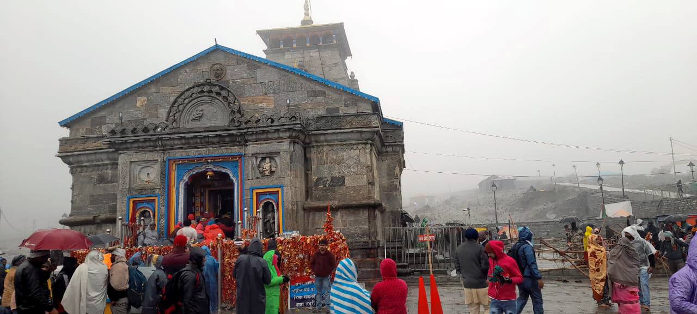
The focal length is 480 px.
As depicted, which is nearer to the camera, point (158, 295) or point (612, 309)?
point (158, 295)

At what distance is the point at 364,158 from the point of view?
18734mm

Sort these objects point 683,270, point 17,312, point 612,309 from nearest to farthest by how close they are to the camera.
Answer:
point 683,270 < point 17,312 < point 612,309

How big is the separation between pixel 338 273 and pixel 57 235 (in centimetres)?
575

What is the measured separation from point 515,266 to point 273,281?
4175 millimetres

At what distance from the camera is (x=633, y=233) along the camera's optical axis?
971 centimetres

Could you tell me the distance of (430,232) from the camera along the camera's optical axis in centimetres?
2041

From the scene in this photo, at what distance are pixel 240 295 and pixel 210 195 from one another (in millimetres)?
14231

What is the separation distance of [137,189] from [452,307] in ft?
42.1

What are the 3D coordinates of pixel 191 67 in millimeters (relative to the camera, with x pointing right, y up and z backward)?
(-6604, 3766, -20219)

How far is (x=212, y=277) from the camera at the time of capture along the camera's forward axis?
11.7m

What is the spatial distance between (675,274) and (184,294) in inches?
229

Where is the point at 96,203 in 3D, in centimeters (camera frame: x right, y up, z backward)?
(-1064, -196, -2028)

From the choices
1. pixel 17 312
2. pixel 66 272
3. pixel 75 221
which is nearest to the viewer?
pixel 17 312

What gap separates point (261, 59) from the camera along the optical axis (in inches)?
787

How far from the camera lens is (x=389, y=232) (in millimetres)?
20812

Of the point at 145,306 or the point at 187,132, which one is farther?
the point at 187,132

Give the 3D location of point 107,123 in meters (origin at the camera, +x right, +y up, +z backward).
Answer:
(-10.32, 1.43, -20.55)

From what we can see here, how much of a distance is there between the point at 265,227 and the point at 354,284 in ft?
41.1

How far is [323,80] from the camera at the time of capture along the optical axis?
19.6 meters

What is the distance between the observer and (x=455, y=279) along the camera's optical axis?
17234 millimetres

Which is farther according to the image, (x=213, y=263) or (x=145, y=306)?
(x=213, y=263)

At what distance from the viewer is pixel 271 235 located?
13305 mm
